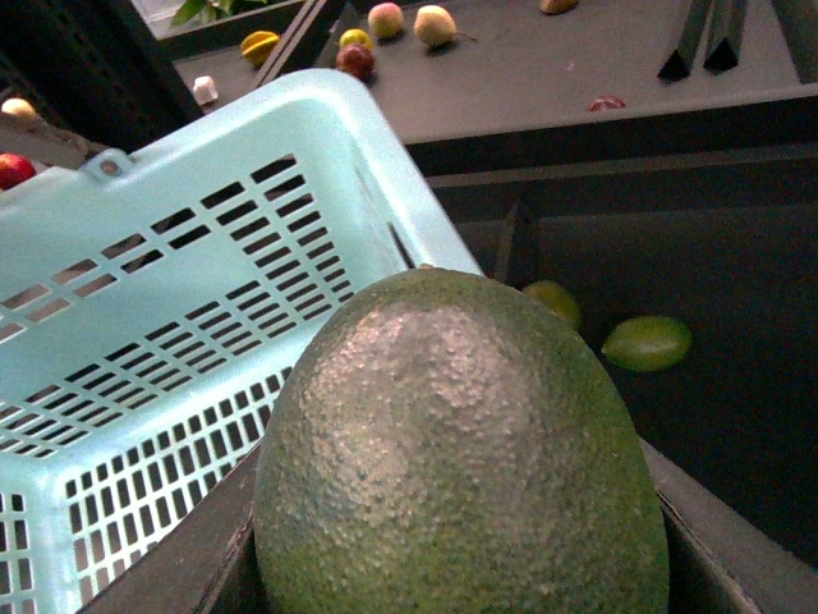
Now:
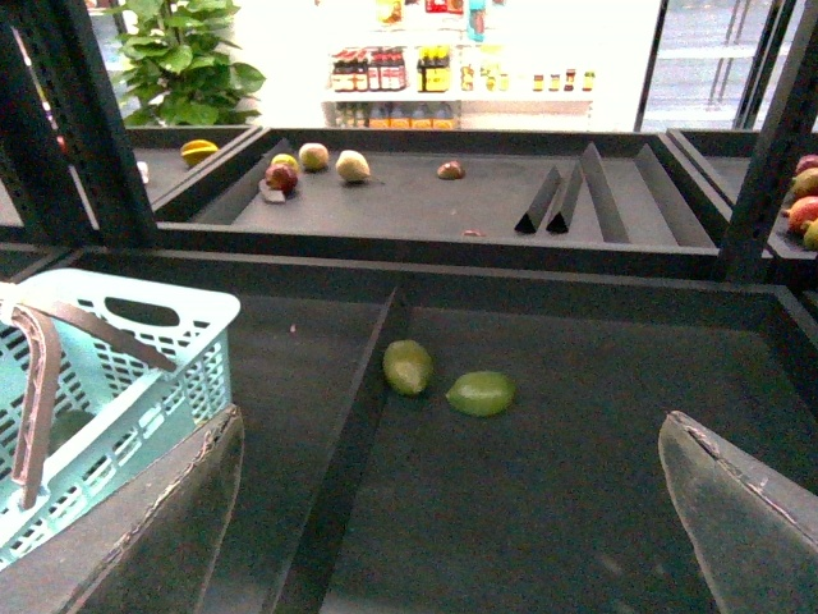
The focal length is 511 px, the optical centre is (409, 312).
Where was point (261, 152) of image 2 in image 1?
[326, 30]
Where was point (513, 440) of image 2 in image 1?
[694, 406]
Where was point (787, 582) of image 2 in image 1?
on the gripper
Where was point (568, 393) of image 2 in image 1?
[764, 329]
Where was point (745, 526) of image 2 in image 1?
on the gripper
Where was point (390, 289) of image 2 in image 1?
[509, 205]
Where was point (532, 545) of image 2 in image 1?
hidden
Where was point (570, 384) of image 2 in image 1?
[766, 314]
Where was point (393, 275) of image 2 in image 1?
[510, 188]
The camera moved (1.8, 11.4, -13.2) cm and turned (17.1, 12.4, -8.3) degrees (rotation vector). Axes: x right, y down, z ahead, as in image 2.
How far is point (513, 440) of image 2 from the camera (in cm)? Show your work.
In image 1: (694, 406)
Lens distortion: small
Without the rotation = (694, 406) rotated by (-17.1, -12.4, 8.3) degrees = (558, 596)
Parallax in y = 596 − 440 = 156 px
Pixels from centre = 596 − 312 = 284 px
Depth = (focal length × move down − pixels from centre × move ahead) / parallax = (511 × 11.4 − 284 × (-13.2)) / 156 = (5825.4 − (-3748.8)) / 156 = 9574.2 / 156 = 61.4 cm
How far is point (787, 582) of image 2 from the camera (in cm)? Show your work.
In image 1: it moves with the camera, so can't triangulate
Depth by eye ≈ 7.1 cm
